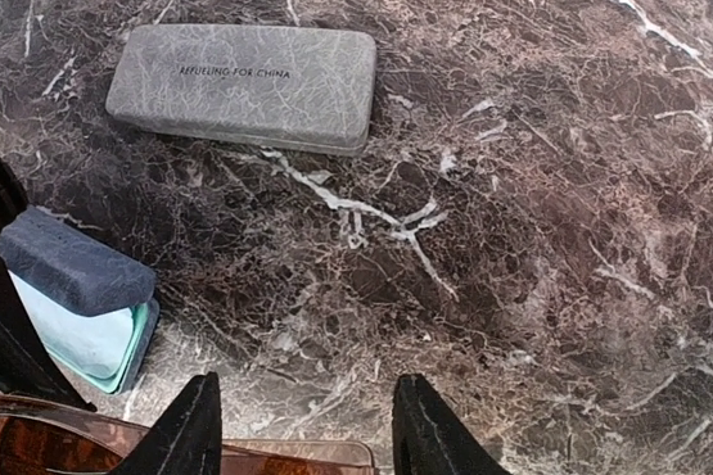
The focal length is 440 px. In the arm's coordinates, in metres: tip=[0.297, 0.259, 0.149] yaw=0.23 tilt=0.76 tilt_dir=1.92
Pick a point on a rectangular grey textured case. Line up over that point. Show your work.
Rectangular grey textured case: at (281, 87)
Spot straight below the gripper: (337, 347)
Error right in the image ~ -0.025 m
Error up in the image ~ 0.137 m
Image right, in the arm's axes = (cos(yaw), sin(yaw)) = (cos(0.23), sin(0.23)) = (0.974, 0.228)
Image up, in the arm's axes = (-sin(yaw), cos(yaw)) = (-0.228, 0.974)
Move = error right * image right + error up * image up = -0.025 * (0.974, 0.228) + 0.137 * (-0.228, 0.974) = (-0.056, 0.128) m
Target = tip + move = (0.297, 0.259) + (-0.056, 0.128) = (0.241, 0.387) m
Distance to move = sqrt((-0.056)**2 + 0.128**2) = 0.140 m
Lined up before the move (within 0.02 m)? 0.140 >= 0.02, so no
